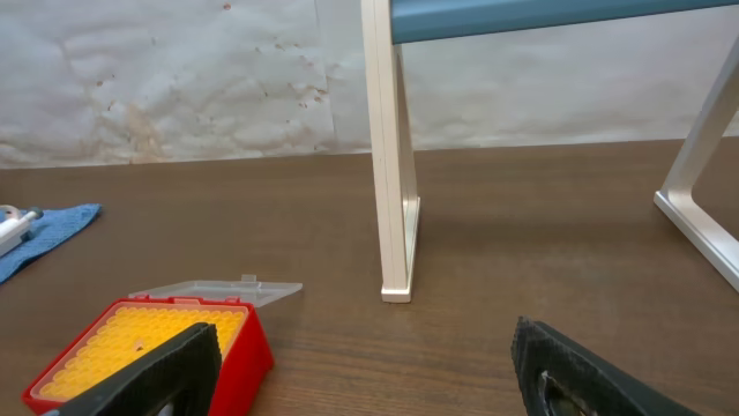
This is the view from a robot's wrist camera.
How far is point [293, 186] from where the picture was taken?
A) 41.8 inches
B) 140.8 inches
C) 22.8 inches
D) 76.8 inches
C
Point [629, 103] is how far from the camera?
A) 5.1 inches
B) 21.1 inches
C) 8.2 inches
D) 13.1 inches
B
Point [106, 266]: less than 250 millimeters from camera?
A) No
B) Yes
A
